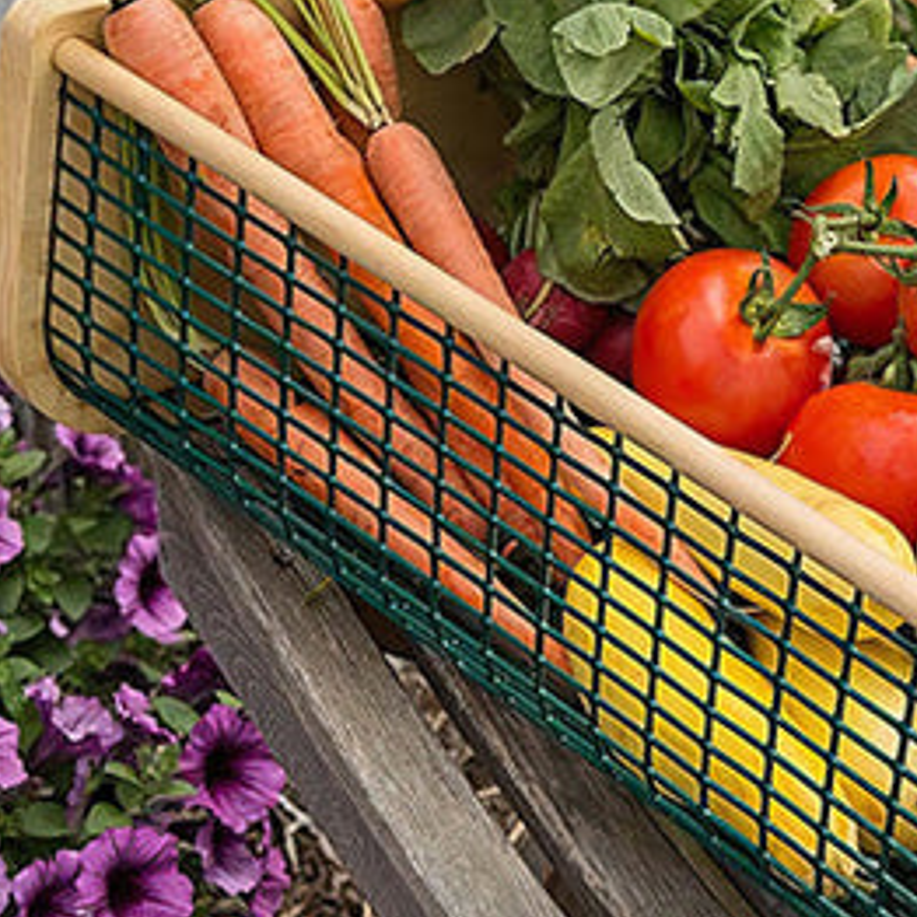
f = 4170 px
**Report the point-to-point distance between the green wire mesh basket near 771,589 and the carrot near 509,393. Answer in meters. Round it. Leave out the unit.**
0.1

**Am I right that the carrot near 509,393 is wider than 0.01 metres?**
Yes

**Give the depth of the yellow squash near 701,715 relative to the camera. Answer in meters. Round it. Leave out the unit.**
1.2

**What is the distance between the camera and the green wire mesh basket near 771,589? Answer in meters. Round it. Leave out the unit.**
1.2

